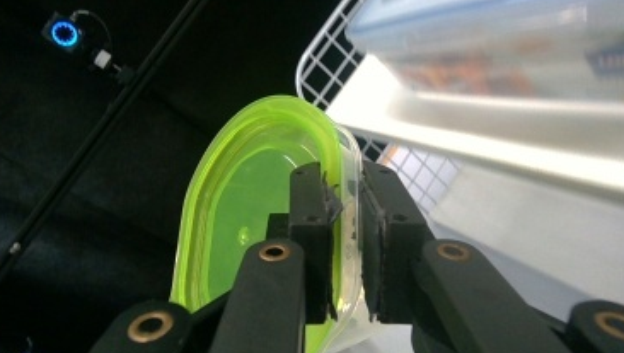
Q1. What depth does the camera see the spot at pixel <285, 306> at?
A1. 61 mm

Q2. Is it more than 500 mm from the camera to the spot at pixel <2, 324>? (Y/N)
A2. Y

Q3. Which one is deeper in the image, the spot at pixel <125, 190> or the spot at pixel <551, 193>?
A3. the spot at pixel <125, 190>

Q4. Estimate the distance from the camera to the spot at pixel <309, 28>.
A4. 1231 mm

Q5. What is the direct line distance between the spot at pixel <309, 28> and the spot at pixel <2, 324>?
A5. 1300 mm

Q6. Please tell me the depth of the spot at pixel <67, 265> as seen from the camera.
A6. 1101 mm

